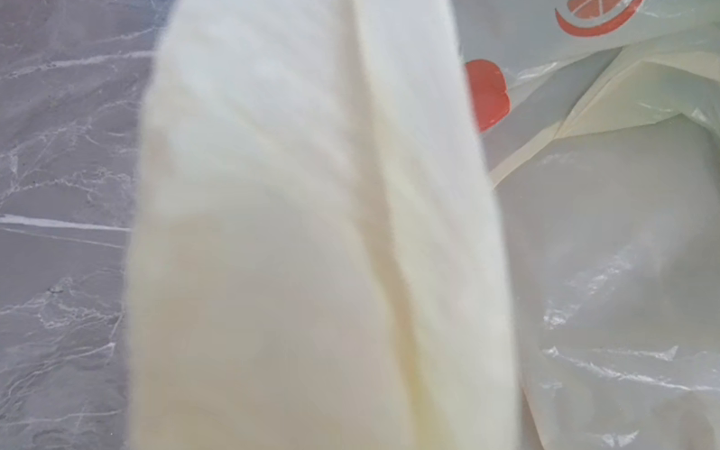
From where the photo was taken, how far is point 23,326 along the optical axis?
1.145 feet

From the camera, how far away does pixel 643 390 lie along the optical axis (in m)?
0.260

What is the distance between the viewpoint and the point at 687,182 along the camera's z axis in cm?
30.7

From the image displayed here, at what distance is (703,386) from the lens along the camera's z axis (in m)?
0.255

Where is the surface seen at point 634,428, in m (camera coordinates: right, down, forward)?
(0.123, 0.085, 0.252)

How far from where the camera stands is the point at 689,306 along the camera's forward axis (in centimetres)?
27.5

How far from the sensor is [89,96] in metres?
0.433

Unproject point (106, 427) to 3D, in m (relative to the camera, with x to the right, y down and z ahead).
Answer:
(-0.127, 0.097, 0.307)

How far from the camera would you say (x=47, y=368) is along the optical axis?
33.2 centimetres

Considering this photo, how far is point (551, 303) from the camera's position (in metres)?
0.291

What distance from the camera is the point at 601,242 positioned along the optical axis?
0.301 metres
